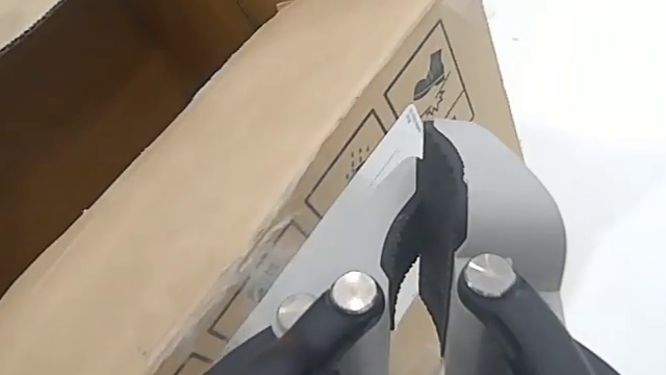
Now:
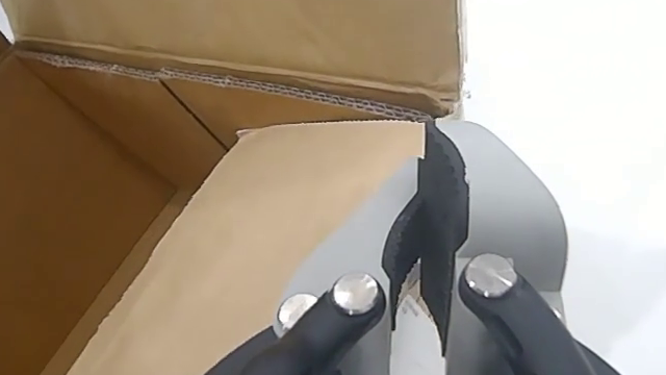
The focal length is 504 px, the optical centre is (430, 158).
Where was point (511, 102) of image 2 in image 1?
out of view
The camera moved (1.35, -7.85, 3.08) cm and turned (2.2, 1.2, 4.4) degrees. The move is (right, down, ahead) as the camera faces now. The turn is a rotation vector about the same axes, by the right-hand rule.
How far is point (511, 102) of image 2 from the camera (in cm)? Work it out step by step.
Match in image 1: out of view, so can't triangulate
Depth by eye ≈ 35.4 cm
